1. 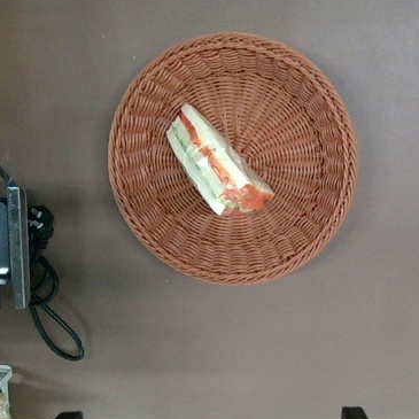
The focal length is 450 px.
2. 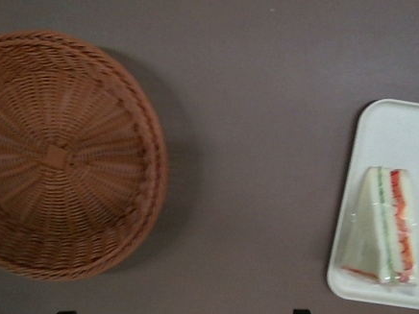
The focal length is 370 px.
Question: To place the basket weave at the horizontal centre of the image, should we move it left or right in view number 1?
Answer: left

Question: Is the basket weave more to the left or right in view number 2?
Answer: left

